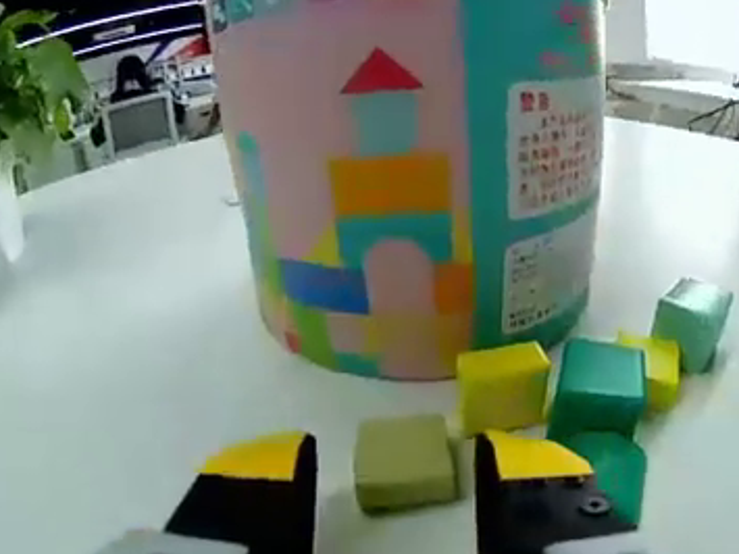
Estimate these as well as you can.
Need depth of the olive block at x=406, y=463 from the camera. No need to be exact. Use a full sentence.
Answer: Looking through the camera, the olive block at x=406, y=463 is about 126 mm away.
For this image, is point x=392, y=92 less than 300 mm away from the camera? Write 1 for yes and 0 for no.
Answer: 1
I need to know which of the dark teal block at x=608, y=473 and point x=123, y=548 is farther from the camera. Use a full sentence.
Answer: Of the dark teal block at x=608, y=473 and point x=123, y=548, the camera is farther from the dark teal block at x=608, y=473.
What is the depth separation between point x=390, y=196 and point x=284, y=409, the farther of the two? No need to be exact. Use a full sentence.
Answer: Subtracting the depth of point x=390, y=196 from that of point x=284, y=409 gives 31 mm.
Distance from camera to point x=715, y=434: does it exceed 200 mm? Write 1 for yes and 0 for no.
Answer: 0
